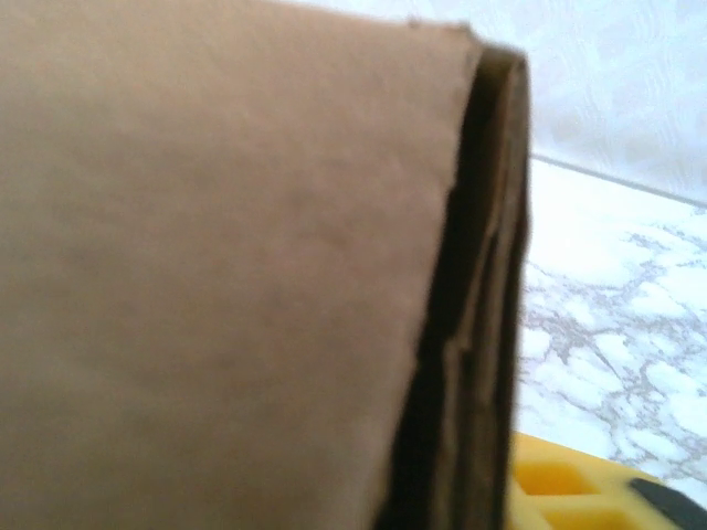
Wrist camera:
### Need depth of the surface at 703,218 from the camera. Use inches. Roughly is fine.
about 13 inches

### Say the depth of the surface at 630,328. Use inches. Roughly is fine.
about 10 inches

### How far apart are the surface at 702,170 and the surface at 565,374 in real space, point to point in inches? Roughly is fine.
about 11 inches

### Measure the straight-line distance from the surface at 594,77 to the surface at 598,276. Use inches. Roughly is fine.
about 7 inches

### How far off is the surface at 643,364 from whoever took this picture in inches? Roughly is fine.
about 9 inches

### Is the surface at 594,77 nearer to the camera than the surface at 598,276, or the other way round?
the surface at 598,276

### What's the distance from my viewpoint to the surface at 565,374 in inches? Roughly is fine.
about 8 inches

### how far between the surface at 703,218 and the surface at 630,328
Use inches. Roughly is fine.
about 6 inches

